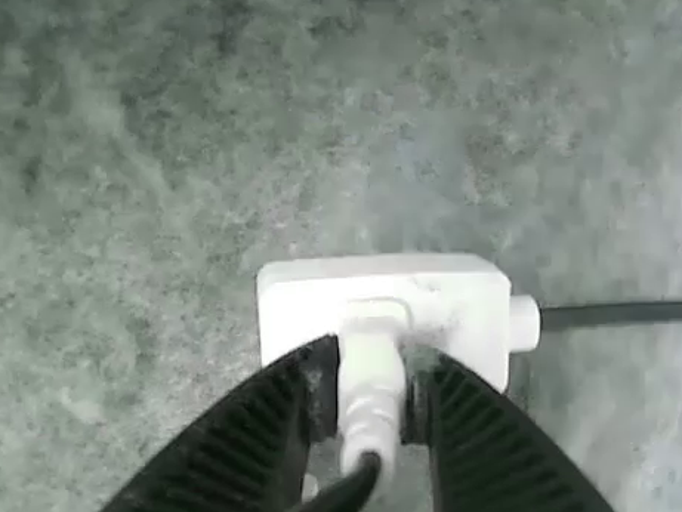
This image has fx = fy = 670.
Where along the depth axis is the spot at pixel (462, 423), counting from the camera? No need to be exact. It's roughly 0.10 m from the lens.
Camera-to-spot at pixel (509, 441) range? No need to be exact. 0.10 m from the camera.
For this image, determine the depth of the spot at pixel (219, 496). No need to be exact. Estimated at 0.09 m.
What is the depth value of the spot at pixel (500, 452)? No need to be exact. Approximately 0.10 m.
